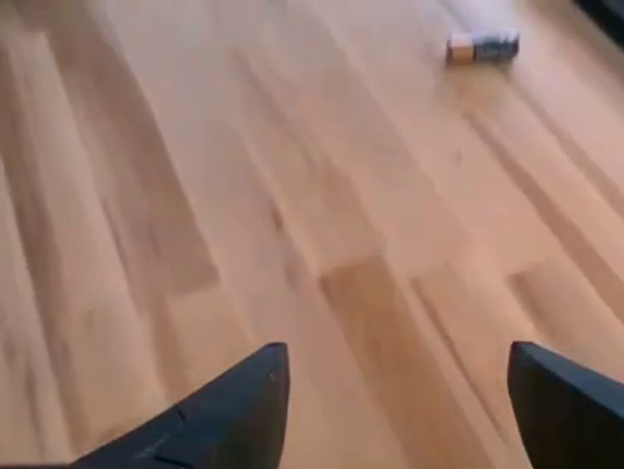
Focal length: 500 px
Operator: hmm, the small coppery cylindrical battery at column 474, row 46... left of my hand or right?
Options: left | right
Robot: right
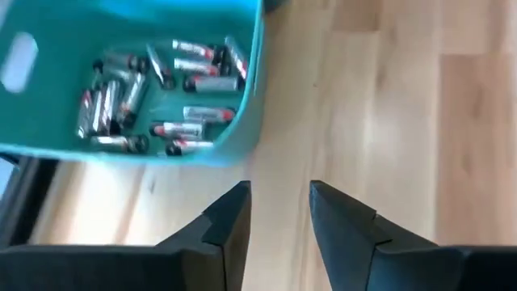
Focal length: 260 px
Operator: hmm, the teal bin at column 76, row 27... left of my hand or right?
Options: left | right
Robot: left
